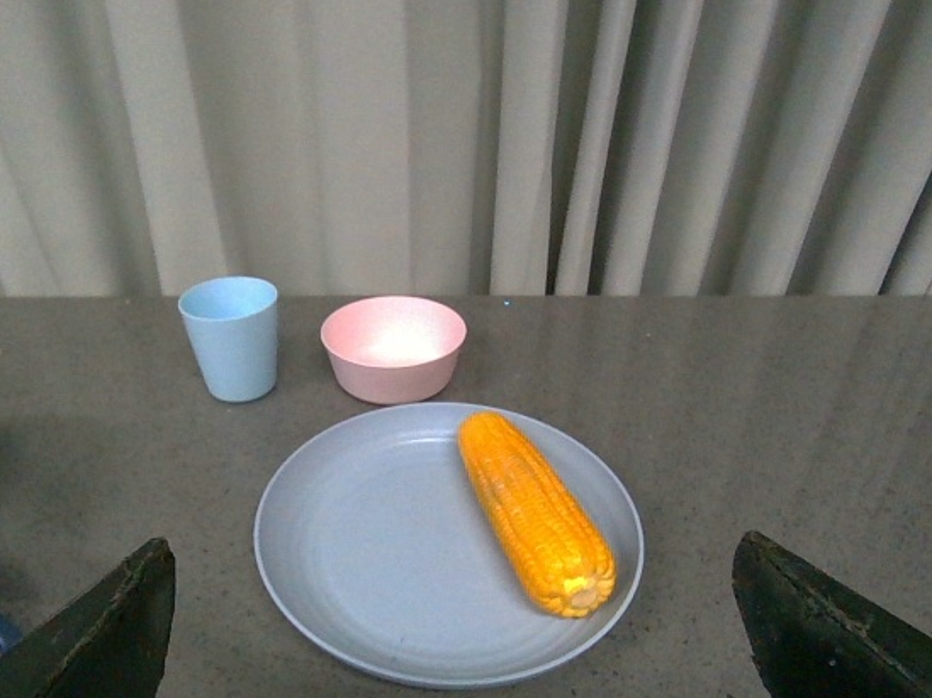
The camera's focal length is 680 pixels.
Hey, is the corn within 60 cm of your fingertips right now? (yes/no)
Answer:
Yes.
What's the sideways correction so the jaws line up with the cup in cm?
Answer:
Left by 13.3 cm.
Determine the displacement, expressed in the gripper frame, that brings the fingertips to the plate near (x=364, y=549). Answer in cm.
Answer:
Left by 2.8 cm; down by 21.1 cm; forward by 23.2 cm.
